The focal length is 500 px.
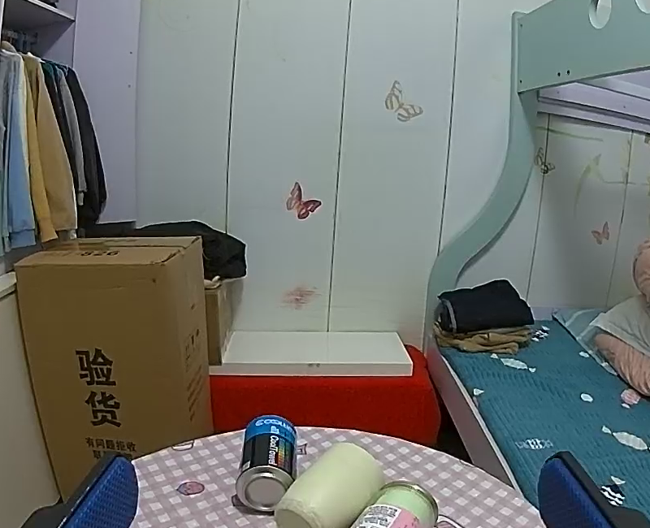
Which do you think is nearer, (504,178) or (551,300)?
(504,178)

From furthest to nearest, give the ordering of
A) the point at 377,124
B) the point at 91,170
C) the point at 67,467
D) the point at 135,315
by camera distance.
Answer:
the point at 377,124 > the point at 91,170 > the point at 67,467 > the point at 135,315

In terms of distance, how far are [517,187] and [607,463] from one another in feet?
3.627

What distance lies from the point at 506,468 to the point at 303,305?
1.036 meters

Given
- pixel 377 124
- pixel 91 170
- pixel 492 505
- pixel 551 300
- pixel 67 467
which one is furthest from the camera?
pixel 551 300

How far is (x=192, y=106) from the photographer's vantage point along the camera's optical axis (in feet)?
5.625

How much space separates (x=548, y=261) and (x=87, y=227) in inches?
68.69

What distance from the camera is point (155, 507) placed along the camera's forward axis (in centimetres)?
49.2

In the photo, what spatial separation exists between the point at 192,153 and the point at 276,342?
0.750 m

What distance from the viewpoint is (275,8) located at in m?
1.646

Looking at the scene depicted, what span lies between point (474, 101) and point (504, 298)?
0.732m

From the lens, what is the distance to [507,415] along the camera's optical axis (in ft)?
4.043

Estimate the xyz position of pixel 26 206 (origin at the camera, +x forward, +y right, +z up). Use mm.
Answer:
(1198, -815, 176)

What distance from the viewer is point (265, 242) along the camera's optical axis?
1.838 m

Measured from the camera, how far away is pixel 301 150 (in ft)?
5.807

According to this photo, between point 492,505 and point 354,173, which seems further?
point 354,173

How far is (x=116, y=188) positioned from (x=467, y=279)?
1.355m

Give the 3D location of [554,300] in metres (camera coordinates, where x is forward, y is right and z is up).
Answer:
(1.918, 0.946, -0.133)

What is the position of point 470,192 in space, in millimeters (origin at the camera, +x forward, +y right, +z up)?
(1823, 544, 277)

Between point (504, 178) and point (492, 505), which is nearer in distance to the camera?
point (492, 505)

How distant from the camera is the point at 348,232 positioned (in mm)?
1844

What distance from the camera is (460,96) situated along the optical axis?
1.739 m

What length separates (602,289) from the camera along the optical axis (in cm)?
191.2
